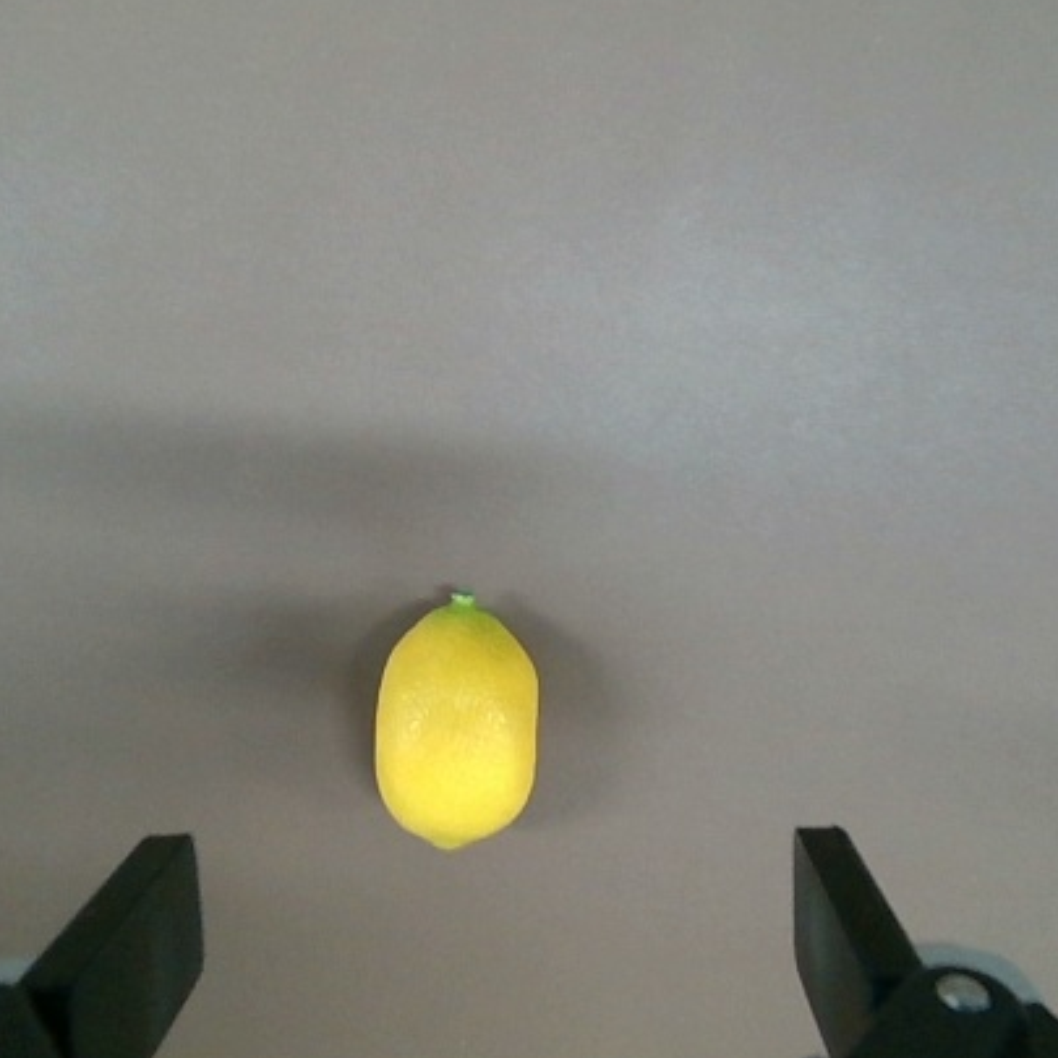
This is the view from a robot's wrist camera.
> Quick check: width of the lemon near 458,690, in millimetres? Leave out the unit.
55
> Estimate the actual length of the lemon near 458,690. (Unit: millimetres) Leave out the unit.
89
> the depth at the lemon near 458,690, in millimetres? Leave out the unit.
340
